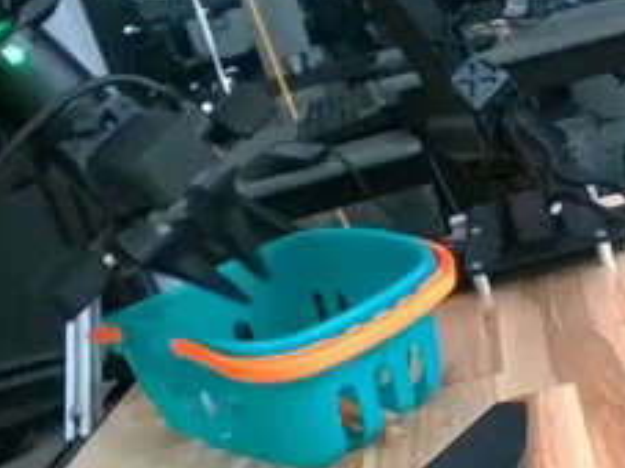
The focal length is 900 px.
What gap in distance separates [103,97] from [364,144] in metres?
0.77

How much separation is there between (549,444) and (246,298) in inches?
10.38

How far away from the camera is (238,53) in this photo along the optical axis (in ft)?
11.79

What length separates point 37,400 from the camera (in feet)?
2.90

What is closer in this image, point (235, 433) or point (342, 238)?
point (235, 433)

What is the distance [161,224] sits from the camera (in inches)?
21.25

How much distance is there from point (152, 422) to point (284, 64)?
297.9 cm

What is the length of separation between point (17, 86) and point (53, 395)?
1.428ft

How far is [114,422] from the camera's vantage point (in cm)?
73.5

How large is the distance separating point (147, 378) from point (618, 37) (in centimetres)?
81.8

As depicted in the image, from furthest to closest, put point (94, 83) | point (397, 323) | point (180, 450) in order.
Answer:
point (180, 450) > point (94, 83) > point (397, 323)

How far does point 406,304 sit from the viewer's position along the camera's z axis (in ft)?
1.60

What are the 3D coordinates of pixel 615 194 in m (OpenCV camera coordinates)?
(0.269, -0.037, 0.766)

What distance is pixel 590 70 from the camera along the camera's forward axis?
3.735 feet

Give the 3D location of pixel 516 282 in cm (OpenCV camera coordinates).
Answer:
(16.8, 3.9, 72.6)

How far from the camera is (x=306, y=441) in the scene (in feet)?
1.68

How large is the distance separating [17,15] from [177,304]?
0.22 metres

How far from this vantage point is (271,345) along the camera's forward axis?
486 mm

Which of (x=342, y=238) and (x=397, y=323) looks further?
(x=342, y=238)

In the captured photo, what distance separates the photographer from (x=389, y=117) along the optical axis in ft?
4.24

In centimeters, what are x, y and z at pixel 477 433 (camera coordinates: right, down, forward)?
(1.7, 2.0, 9.0)

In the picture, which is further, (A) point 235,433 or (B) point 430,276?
(A) point 235,433

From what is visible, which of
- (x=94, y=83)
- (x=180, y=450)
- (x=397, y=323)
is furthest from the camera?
(x=180, y=450)
